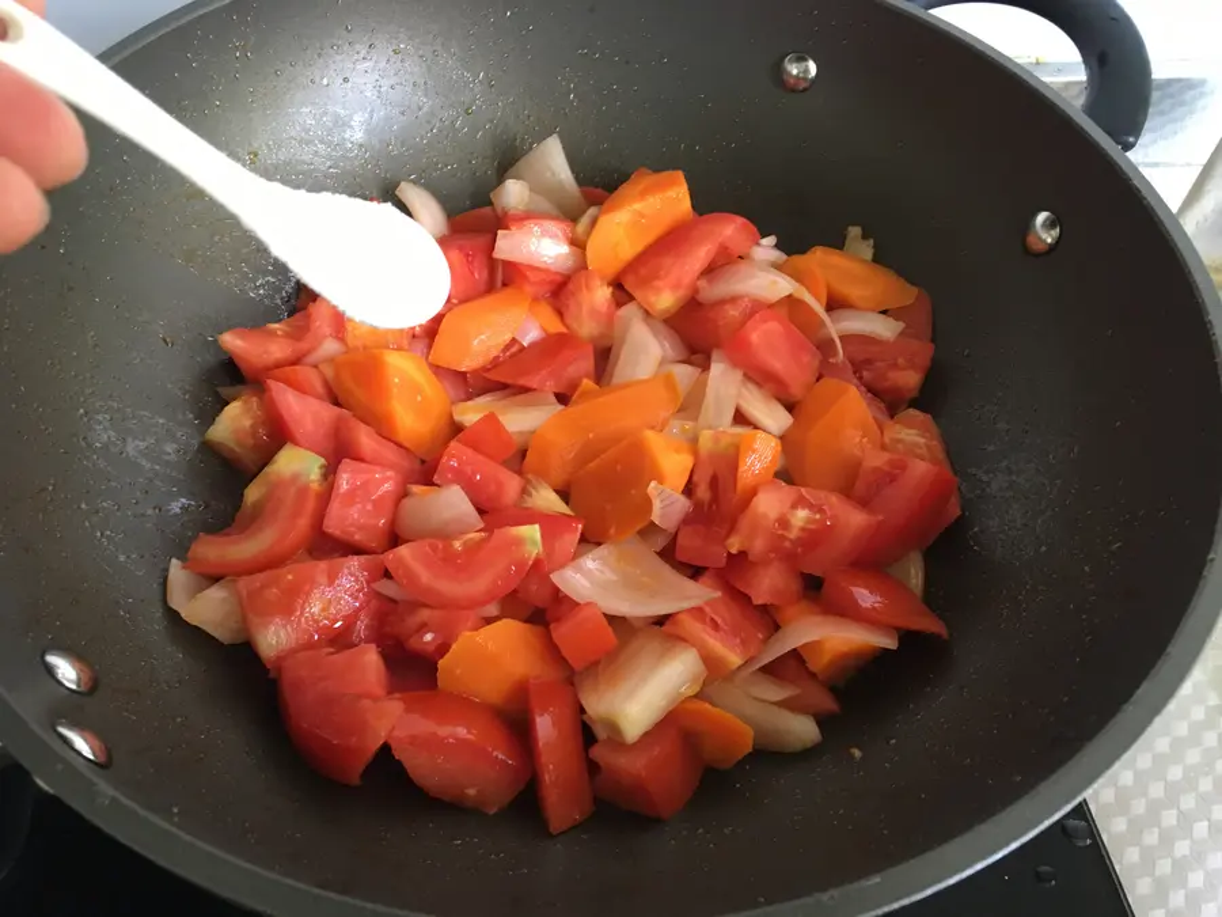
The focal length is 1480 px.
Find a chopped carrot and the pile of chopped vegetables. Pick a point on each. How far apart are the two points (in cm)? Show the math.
Chopped carrot: at (598, 427), depth ≈ 40.1 cm
Pile of chopped vegetables: at (580, 501), depth ≈ 39.8 cm
Difference in the image plane ≈ 2.1 cm
Depth difference = 40.1 - 39.8 = 0.3 cm
Total distance = sqrt(difference in the image plane^2 + depth difference^2) = sqrt(2.1^2 + 0.3^2) = 2.1 cm
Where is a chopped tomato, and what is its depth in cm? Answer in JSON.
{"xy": [465, 567], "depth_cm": 37.3}
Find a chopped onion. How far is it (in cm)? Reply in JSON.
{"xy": [629, 582], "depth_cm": 38.5}
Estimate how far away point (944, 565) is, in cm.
40.5
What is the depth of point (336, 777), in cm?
35.9
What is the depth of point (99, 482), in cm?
37.9
